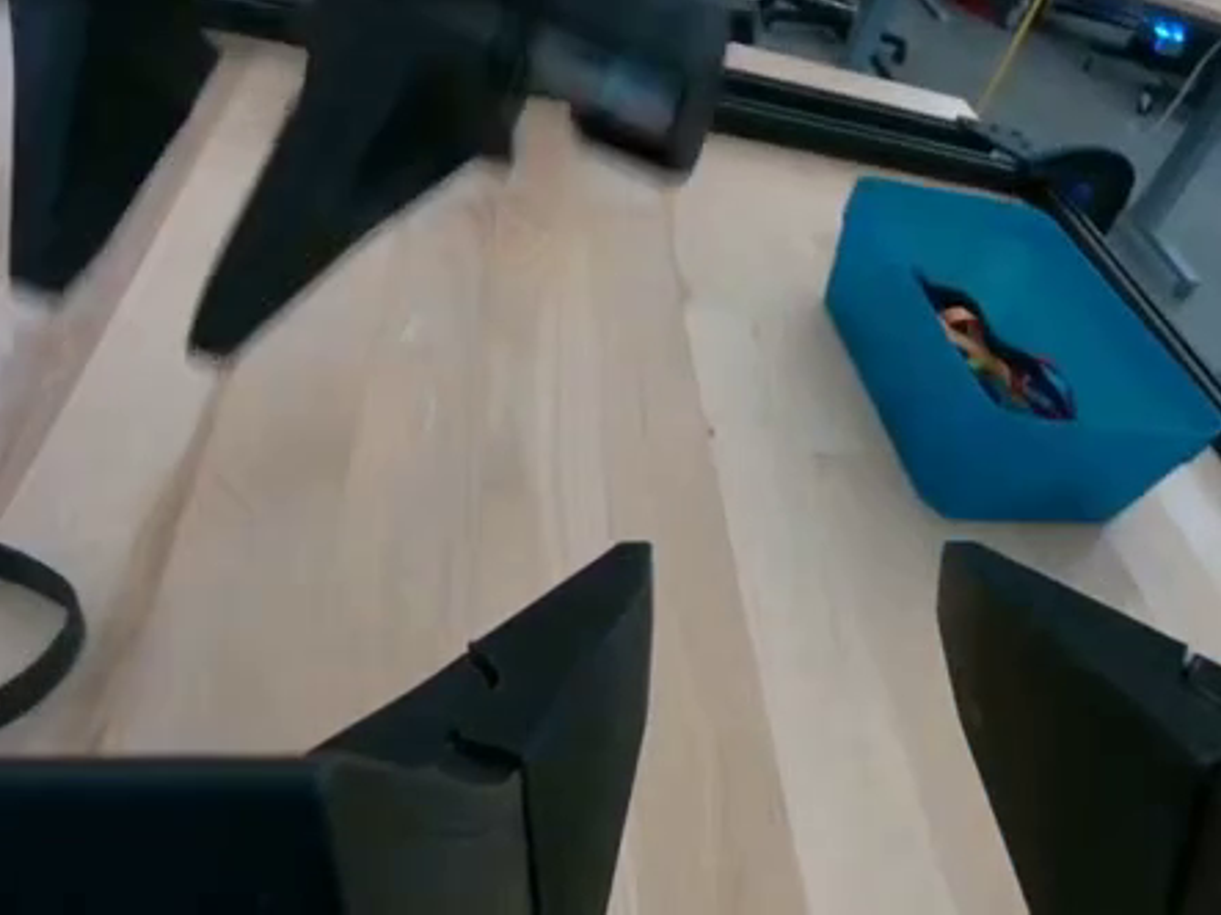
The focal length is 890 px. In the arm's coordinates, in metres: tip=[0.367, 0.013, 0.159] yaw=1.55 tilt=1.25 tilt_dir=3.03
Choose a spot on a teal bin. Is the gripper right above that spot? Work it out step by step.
Teal bin: pixel (1007, 464)
Spot straight below the gripper: below the image
Offset right in the image ≈ 0.147 m
Offset up in the image ≈ 0.195 m
Image right, in the arm's axes = (cos(yaw), sin(yaw)) = (cos(1.55), sin(1.55)) = (0.021, 1.000)
Image up, in the arm's axes = (-sin(yaw), cos(yaw)) = (-1.000, 0.021)
Move = offset right × image right + offset up × image up = 0.147 × (0.021, 1.000) + 0.195 × (-1.000, 0.021) = (-0.192, 0.151) m
Target = tip + move = (0.367, 0.013) + (-0.192, 0.151) = (0.175, 0.164) m
Length of the move = √((-0.192)² + 0.151²) = 0.244 m
Lined up (within 0.02 m)? 0.244 ≥ 0.02, so no
